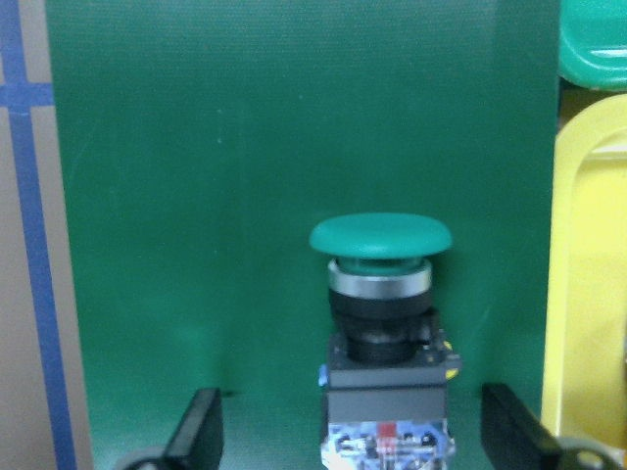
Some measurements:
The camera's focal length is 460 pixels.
How far back from the lens is the point at <353, 57> in inches? Answer: 5.2
How far back from the lens is the point at <538, 265> in inches? Answer: 5.6
How far back from the lens is the point at <92, 154> in inches? Answer: 5.3
How far back from the lens is the point at <282, 403> in inches? Answer: 5.8
How far back from the lens is the point at <426, 20> in inches? Answer: 5.1
How far back from the lens is the point at <571, 49> in inches? Answer: 6.9
What's the camera depth reading for the point at <516, 101> in inches? Answer: 5.3
